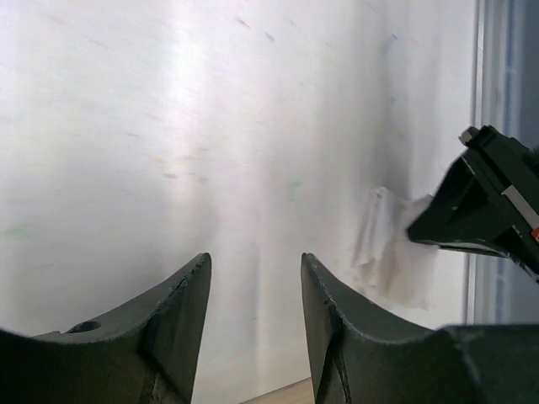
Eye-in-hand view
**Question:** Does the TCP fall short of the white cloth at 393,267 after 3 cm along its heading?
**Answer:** yes

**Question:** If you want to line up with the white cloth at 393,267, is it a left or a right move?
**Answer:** right

